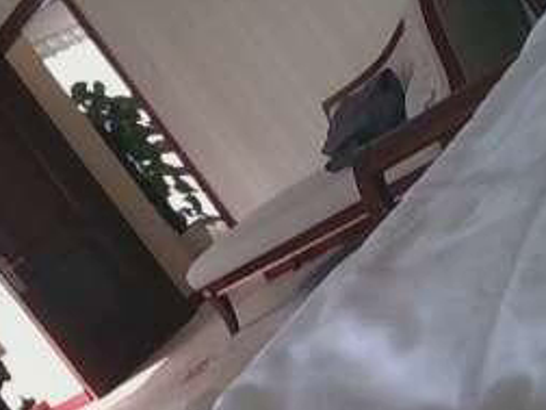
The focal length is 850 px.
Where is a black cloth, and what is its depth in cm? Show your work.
Location: (369, 111)
Opposite edges: (324, 150), (402, 85)
Span in the image = sqrt((402 - 324)^2 + (150 - 85)^2) = 102 px
Actual span: about 40.1 cm
Depth = focal length * actual span / span in the image = 850 * 40.1 / 102 = 334.2 cm
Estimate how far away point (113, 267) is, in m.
5.04
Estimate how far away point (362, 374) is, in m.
0.47
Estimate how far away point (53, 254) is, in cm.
484.4
